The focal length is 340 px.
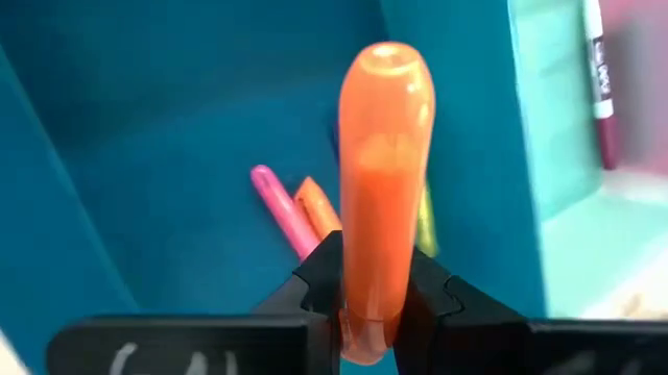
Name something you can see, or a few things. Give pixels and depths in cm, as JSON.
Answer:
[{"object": "pink marker", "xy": [279, 206], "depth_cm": 16.3}, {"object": "orange marker", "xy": [383, 188], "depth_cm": 5.3}]

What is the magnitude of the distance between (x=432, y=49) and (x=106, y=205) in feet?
0.541

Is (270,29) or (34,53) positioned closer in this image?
(34,53)

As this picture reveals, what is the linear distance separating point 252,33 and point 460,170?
0.125 metres

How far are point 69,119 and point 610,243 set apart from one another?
1.343 ft

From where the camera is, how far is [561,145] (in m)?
0.260

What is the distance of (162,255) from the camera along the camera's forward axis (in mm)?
154

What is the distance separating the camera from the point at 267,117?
0.541ft

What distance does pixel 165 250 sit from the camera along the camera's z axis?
15.5 cm

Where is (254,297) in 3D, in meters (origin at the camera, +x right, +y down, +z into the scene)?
(-0.043, 0.056, 0.176)

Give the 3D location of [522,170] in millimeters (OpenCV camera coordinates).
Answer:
(83, -9, 150)

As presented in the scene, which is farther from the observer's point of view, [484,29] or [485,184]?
[485,184]

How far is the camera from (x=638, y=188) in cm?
32.1

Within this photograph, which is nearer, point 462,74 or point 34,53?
point 34,53

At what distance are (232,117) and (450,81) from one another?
0.348ft

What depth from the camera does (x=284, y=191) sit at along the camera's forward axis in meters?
0.165

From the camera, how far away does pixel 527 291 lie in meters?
0.172

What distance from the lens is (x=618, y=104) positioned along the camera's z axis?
263 millimetres
